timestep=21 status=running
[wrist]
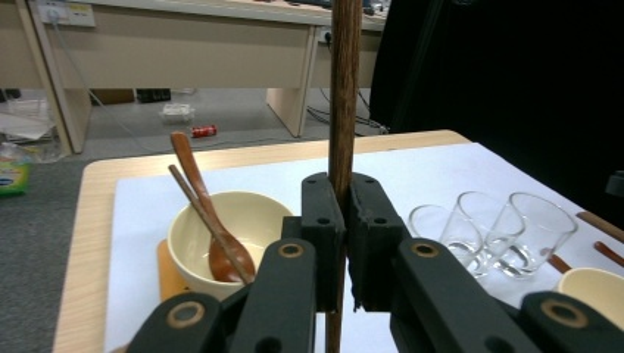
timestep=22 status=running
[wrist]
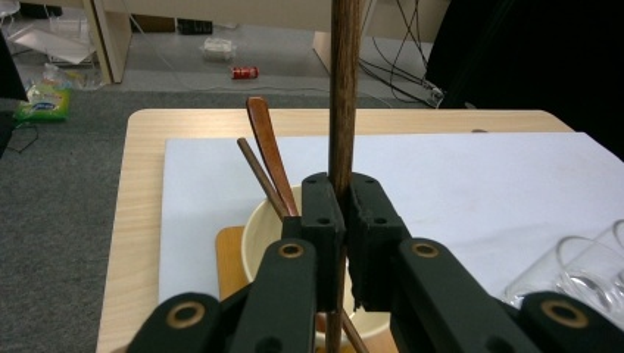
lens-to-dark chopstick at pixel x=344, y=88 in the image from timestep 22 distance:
8.9 centimeters.
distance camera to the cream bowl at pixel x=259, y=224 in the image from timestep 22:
23.5 centimeters.
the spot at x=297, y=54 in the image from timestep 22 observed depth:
216.3 centimeters.
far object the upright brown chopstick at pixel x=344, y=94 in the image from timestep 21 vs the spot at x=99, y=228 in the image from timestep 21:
The spot at x=99, y=228 in the image from timestep 21.
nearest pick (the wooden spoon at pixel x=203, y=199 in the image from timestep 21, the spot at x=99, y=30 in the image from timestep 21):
The wooden spoon at pixel x=203, y=199 in the image from timestep 21.
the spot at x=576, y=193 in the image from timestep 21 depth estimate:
115.8 centimeters.
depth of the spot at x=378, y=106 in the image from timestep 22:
186.6 centimeters.
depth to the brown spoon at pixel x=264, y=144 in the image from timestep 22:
24.3 centimeters.
